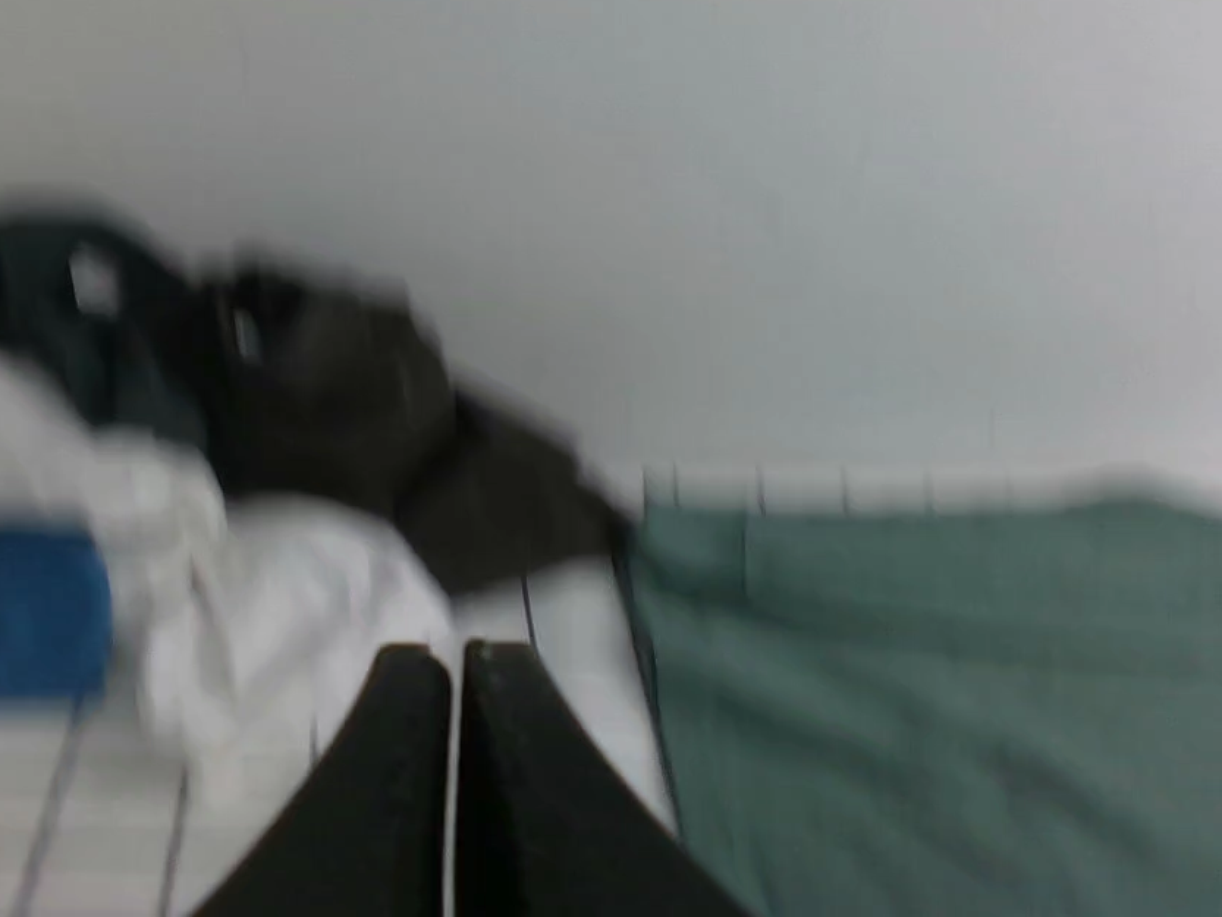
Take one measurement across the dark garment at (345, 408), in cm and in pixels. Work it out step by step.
True size ≈ 25.3 cm
Endpoints: (160, 325), (617, 532)
Apparent size = √((617 − 160)² + (532 − 325)²) = 502 px
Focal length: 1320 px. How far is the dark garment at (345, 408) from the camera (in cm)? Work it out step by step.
Depth = focal length × true size / apparent size = 1320 × 25.3 / 502 = 66.5 cm
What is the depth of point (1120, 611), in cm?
68.8
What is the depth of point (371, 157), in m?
0.660
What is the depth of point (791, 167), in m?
0.683
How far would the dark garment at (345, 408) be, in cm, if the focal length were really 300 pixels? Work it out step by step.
Depth = focal length × true size / apparent size = 300 × 25.3 / 502 = 15.1 cm
